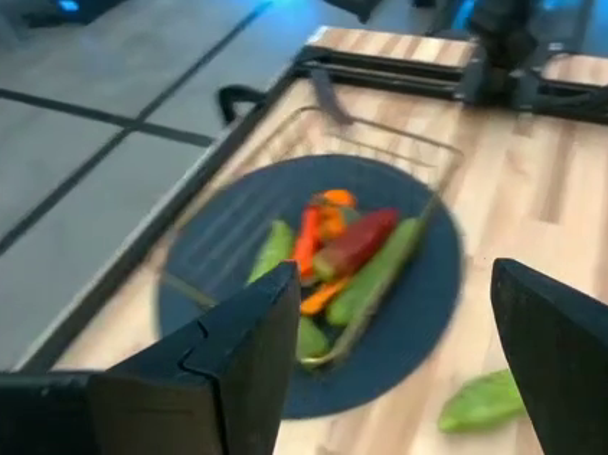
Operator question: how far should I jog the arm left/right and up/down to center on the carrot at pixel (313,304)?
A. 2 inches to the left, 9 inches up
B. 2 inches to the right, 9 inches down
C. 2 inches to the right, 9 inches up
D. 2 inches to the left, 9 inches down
D
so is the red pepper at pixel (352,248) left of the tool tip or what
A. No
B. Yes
B
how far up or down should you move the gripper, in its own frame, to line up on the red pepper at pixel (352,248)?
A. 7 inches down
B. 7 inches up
A
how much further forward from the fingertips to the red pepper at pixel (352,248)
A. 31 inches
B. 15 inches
B
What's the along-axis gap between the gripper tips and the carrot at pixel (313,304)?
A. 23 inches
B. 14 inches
B
